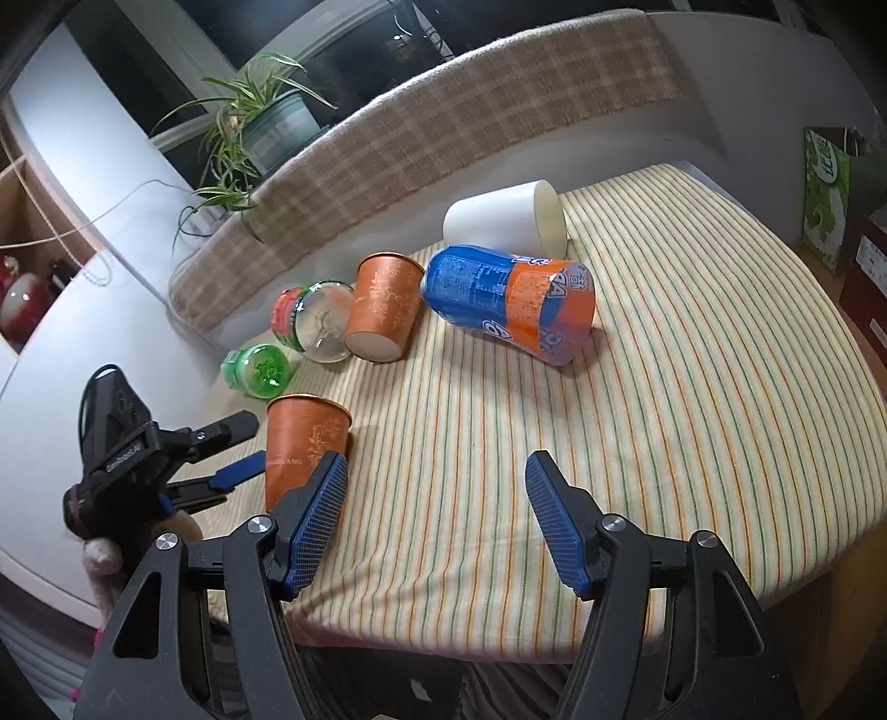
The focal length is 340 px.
The striped cloth located at (719, 398) and the orange paper cup located at (386, 288): distance?
1) 258 mm
2) 446 mm
-> 1
is the orange paper cup located at (386, 288) thinner than 40 mm across
1) Yes
2) No
-> 2
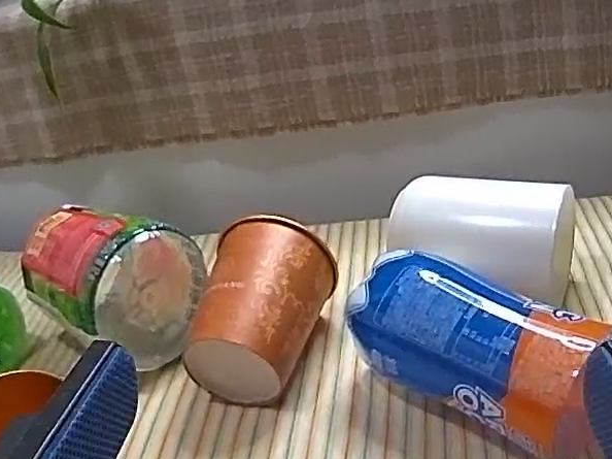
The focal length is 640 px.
The orange paper cup located at (272, 282) and the white cup located at (502, 230): distance?
1) 54 mm
2) 117 mm
3) 253 mm
-> 2
